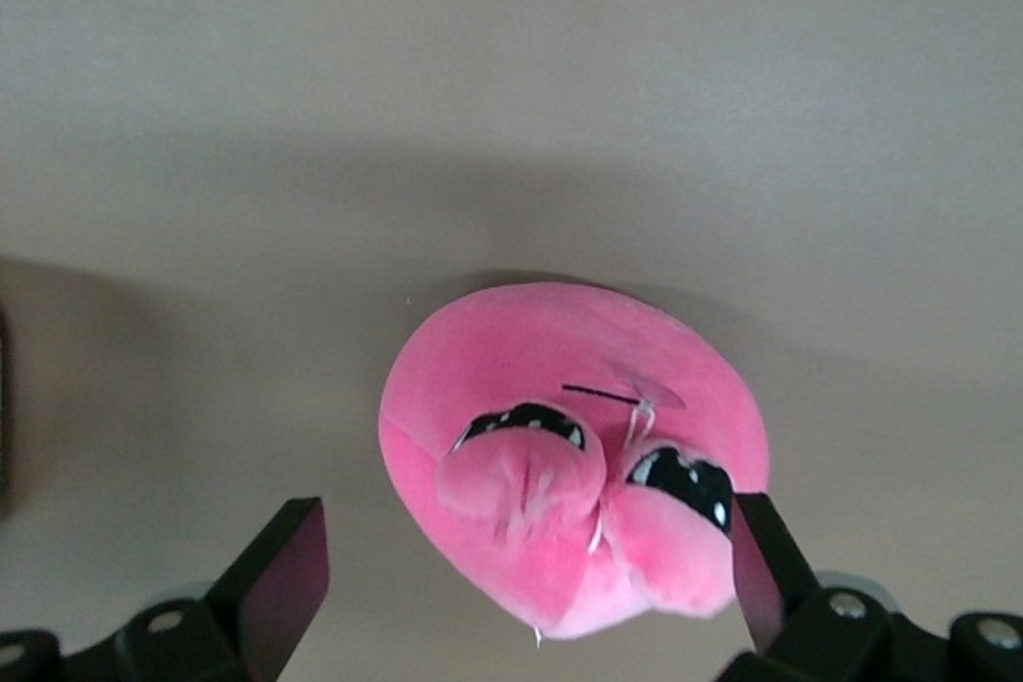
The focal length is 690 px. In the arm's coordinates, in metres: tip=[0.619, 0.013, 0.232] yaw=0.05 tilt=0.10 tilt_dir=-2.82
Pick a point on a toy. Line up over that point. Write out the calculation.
Toy: pixel (573, 441)
Spot straight below the gripper: (577, 353)
Error right in the image ≈ 0.003 m
Error up in the image ≈ -0.017 m
Image right, in the arm's axes = (cos(yaw), sin(yaw)) = (cos(0.05), sin(0.05)) = (0.999, 0.050)
Image up, in the arm's axes = (-sin(yaw), cos(yaw)) = (-0.050, 0.999)
Move = error right · image right + error up · image up = 0.003 · (0.999, 0.050) + (-0.017) · (-0.050, 0.999) = (0.004, -0.017) m
Target = tip + move = (0.619, 0.013) + (0.004, -0.017) = (0.623, -0.004) m
Distance to move = √(0.004² + (-0.017)²) = 0.017 m
Lined up before the move (within 0.02 m)? 0.017 < 0.02, so yes
